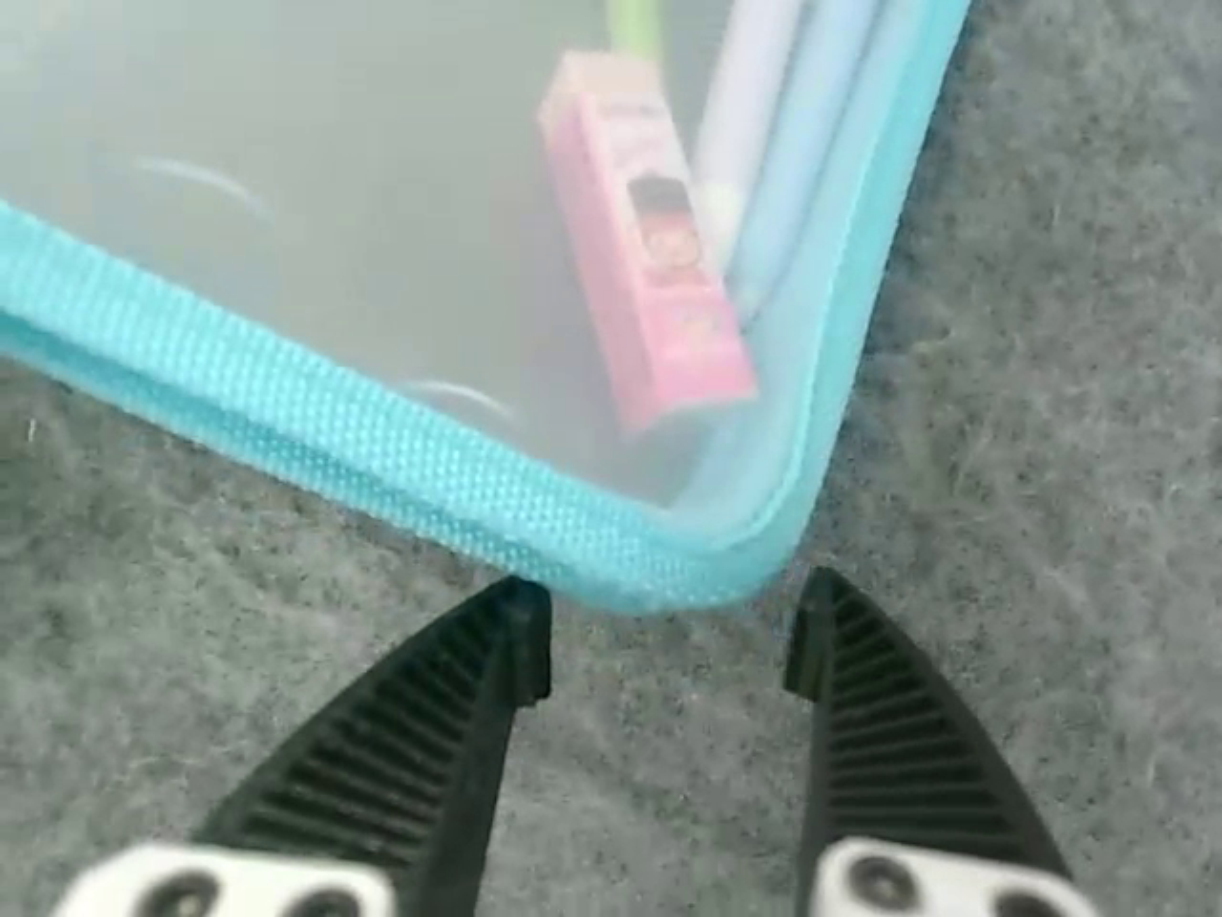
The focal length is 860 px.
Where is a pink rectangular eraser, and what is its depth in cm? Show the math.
Pixel: (673, 344)
Endpoints: (574, 251), (691, 216)
Span in the image = √((691 − 574)² + (251 − 216)²) = 122 px
Physical span ≈ 2.3 cm
Depth = focal length × physical span / span in the image = 860 × 2.3 / 122 = 16.2 cm
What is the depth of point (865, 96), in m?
0.169
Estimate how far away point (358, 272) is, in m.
0.166
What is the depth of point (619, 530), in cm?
10.4
